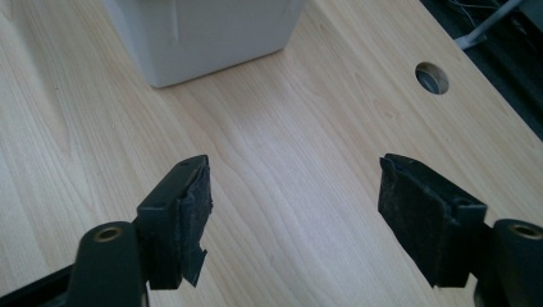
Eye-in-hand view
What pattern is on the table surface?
Woodgrain
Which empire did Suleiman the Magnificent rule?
The Ottoman Empire
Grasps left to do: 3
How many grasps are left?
There are 3 grasps left to do.
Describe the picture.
Two black gripper fingers reach over a light wood-look table with a pale grey container at the top and a round hole near the right edge.
The box at [199, 31] is how far from the camera, in inches?
Its depth is about 8.5 in.
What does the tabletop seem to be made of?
It seems to be made of light wood or a wood-look laminate.
